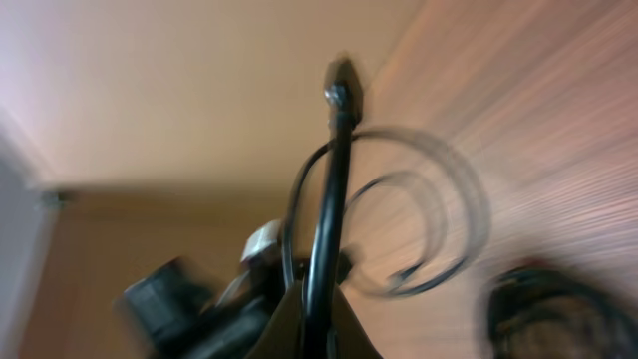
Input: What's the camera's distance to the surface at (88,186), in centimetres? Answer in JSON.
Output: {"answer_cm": 100.2}
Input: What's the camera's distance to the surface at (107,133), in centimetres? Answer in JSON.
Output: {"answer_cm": 76.5}
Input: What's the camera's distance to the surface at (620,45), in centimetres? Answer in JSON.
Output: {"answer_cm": 23.3}
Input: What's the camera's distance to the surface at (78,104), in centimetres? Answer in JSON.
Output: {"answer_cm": 67.4}
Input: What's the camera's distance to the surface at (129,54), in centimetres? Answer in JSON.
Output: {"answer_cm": 56.3}
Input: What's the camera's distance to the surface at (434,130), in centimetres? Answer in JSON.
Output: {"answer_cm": 43.4}
